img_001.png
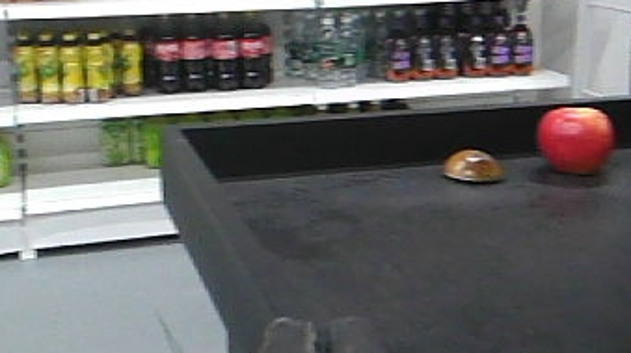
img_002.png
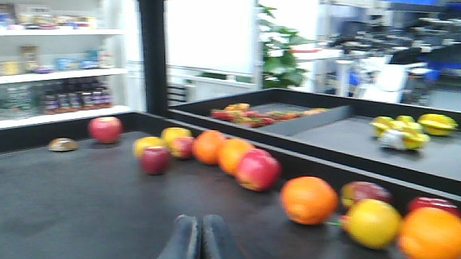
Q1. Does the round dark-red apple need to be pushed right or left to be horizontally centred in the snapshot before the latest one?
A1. left

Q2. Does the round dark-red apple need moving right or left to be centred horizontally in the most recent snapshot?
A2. right

